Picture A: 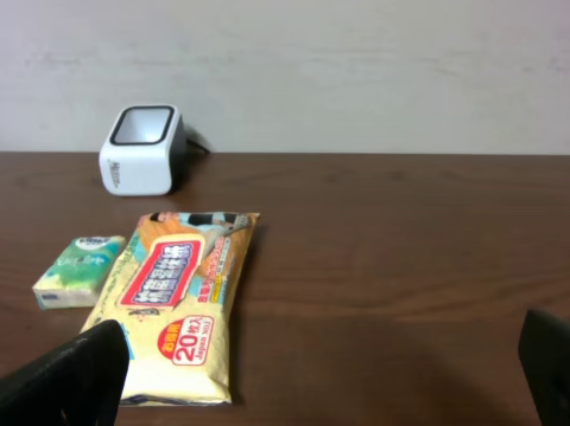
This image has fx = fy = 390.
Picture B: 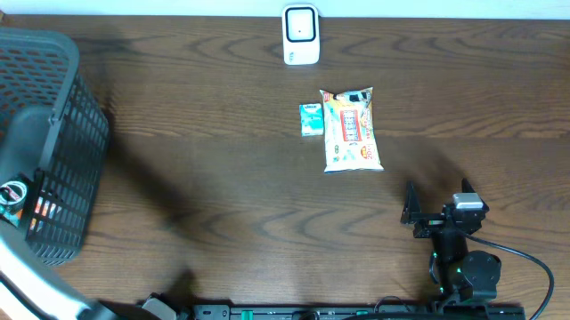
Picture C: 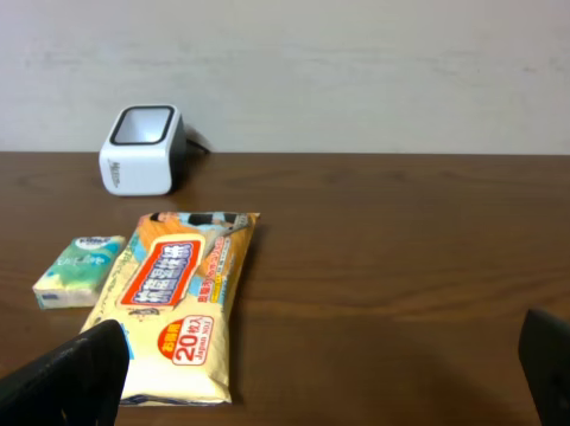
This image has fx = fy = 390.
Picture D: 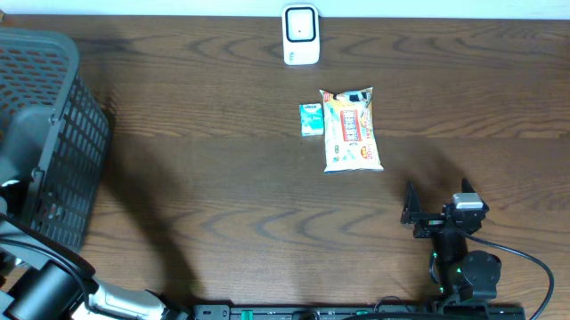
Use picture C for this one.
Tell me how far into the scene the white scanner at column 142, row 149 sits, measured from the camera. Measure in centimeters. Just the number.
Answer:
48.9
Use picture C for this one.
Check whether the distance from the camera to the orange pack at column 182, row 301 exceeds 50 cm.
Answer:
no
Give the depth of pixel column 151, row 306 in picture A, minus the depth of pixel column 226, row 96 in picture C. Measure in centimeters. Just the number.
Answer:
-30.0
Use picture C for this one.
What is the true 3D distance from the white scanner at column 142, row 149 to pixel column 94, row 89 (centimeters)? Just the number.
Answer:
19.2
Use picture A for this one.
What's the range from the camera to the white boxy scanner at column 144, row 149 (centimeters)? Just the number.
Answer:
48.5
